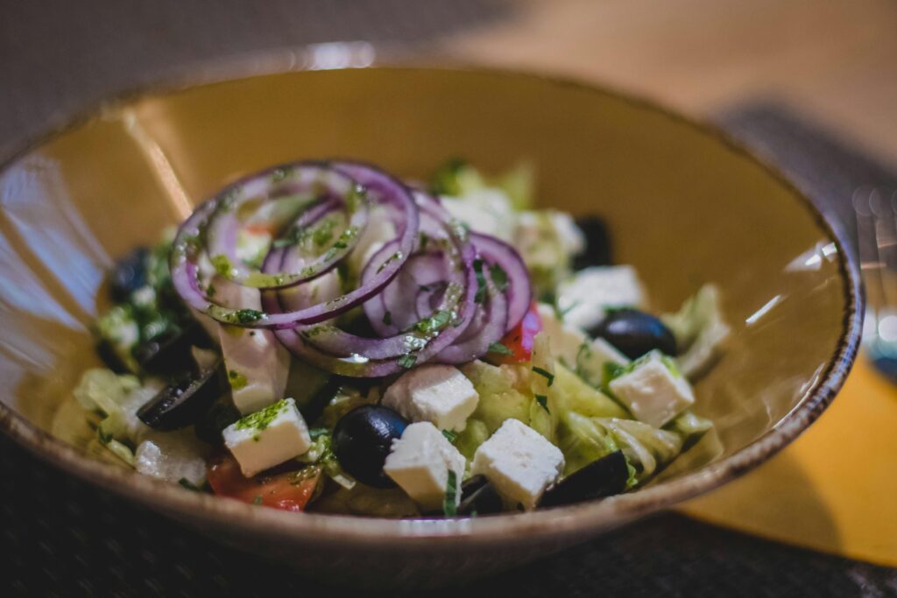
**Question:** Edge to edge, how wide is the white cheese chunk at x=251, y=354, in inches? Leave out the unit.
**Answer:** 0.5

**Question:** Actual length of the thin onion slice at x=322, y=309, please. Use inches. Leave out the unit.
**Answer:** 2.4

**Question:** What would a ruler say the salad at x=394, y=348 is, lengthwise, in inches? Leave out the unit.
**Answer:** 5.7

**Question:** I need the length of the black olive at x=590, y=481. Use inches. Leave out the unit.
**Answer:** 0.8

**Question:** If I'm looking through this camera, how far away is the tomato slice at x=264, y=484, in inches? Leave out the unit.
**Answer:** 10.0

